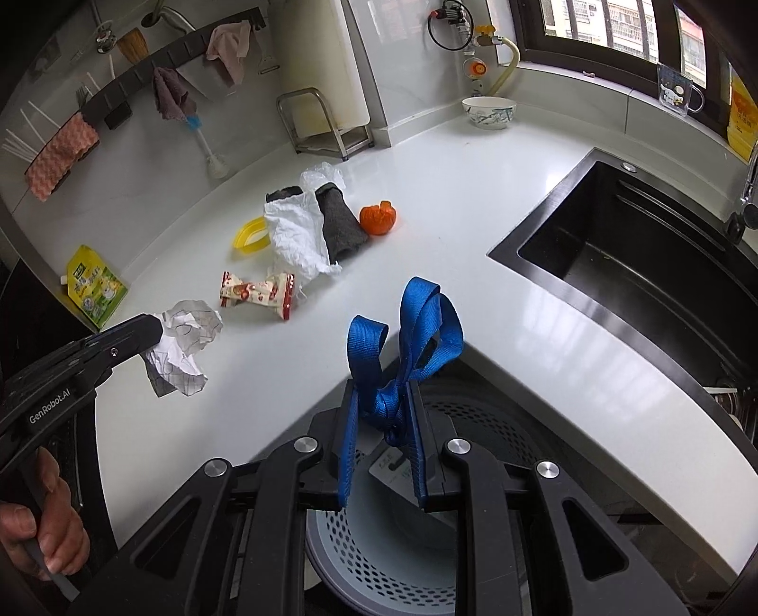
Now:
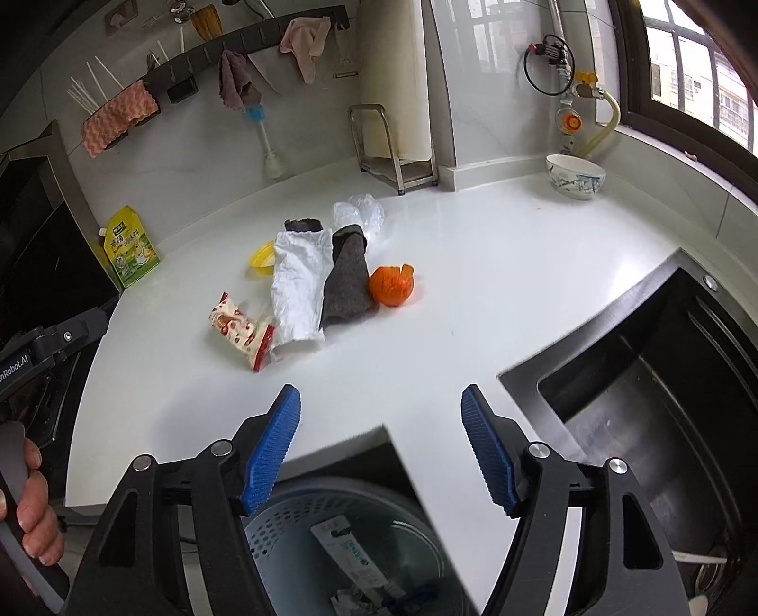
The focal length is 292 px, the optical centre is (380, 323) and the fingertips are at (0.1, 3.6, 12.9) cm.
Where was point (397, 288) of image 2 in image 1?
[386, 216]
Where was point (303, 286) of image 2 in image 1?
[303, 240]
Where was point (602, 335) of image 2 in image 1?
[550, 214]
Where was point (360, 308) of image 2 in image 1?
[361, 239]
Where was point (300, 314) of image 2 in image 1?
[314, 256]
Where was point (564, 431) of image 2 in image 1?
[567, 285]
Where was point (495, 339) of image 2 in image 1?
[473, 234]
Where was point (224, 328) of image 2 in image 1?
[243, 293]
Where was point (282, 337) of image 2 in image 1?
[307, 276]
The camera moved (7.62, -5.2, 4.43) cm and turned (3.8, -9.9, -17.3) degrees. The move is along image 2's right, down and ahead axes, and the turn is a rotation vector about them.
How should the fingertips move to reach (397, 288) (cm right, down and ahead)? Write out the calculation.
Match in image 1: (386, 216)
Lens distortion: small
With the camera's turn undone = (386, 216) rotated by (-3.8, 9.9, 17.3) degrees = (465, 249)
Parallax in x = 465 − 397 = 68 px
Pixels from centre = 465 − 380 = 85 px
Depth = (focal length × move right − pixels from centre × move ahead) ÷ parallax = (292 × 7.62 − 85 × 4.43) ÷ 68 = (2225.04 − 376.55) ÷ 68 = 1848.49 ÷ 68 = 27.2 cm
Right of the camera = (x − centre x) × depth ÷ focal length = (397 − 380) × 27.2 ÷ 292 = 1.6 cm
Down from the camera = (y − centre y) × depth ÷ focal length = (288 − 323) × 27.2 ÷ 292 = -3.3 cm
Offset = (right, down, depth) − fingertips = (1.6, -3.3, 27.2) − (0.1, 3.6, 12.9) = (1.5, -6.9, 14.3) cm
Between the fingers? no
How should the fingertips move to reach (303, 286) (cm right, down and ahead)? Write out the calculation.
Match in image 1: (303, 240)
Lens distortion: small
With the camera's turn undone = (303, 240) rotated by (-3.8, 9.9, 17.3) degrees = (379, 251)
Parallax in x = 379 − 303 = 76 px
Pixels from centre = 379 − 380 = -1 px
Depth = (focal length × move right − pixels from centre × move ahead) ÷ parallax = (292 × 7.62 − (-1) × 4.43) ÷ 76 = (2225.04 − (-4.43)) ÷ 76 = 2229.47 ÷ 76 = 29.3 cm
Right of the camera ≈ -8.0 cm
Down from the camera ≈ -3.8 cm
Offset = (right, down, depth) − fingertips = (-8.0, -3.8, 29.3) − (0.1, 3.6, 12.9) = (-8.1, -7.4, 16.4) cm
Between the fingers? no
